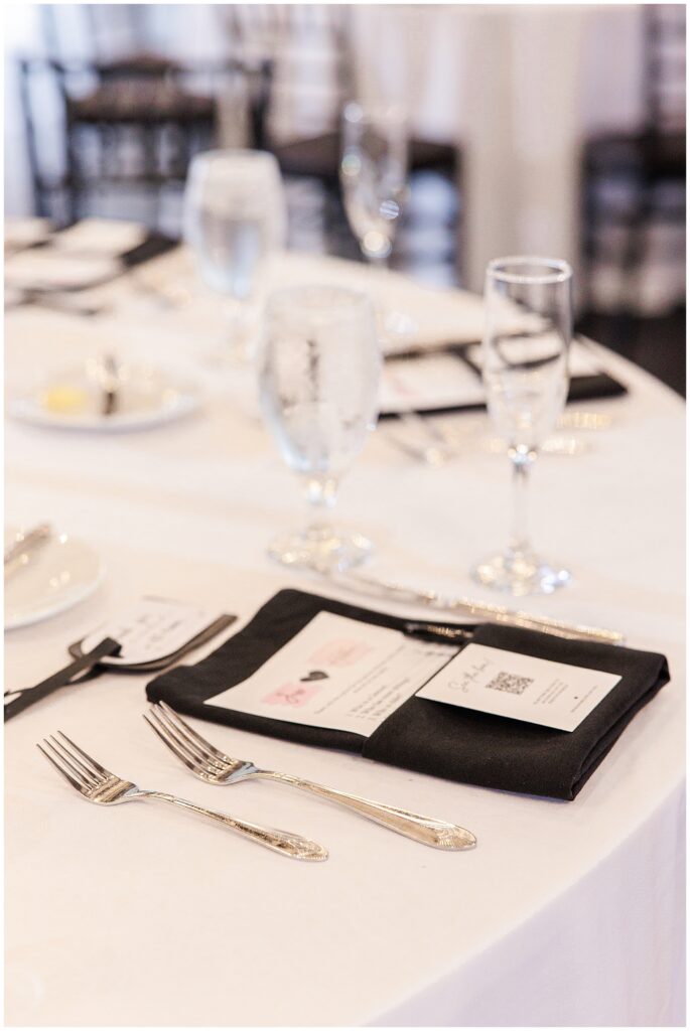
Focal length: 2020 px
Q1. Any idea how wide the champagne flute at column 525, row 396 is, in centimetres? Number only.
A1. 4.9

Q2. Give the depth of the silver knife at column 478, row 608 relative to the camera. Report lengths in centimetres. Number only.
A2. 124.7

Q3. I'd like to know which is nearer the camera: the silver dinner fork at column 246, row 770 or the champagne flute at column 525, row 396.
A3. silver dinner fork

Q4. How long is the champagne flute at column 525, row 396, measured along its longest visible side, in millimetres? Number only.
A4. 212

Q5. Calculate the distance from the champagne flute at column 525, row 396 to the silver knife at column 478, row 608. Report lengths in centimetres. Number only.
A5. 13.9

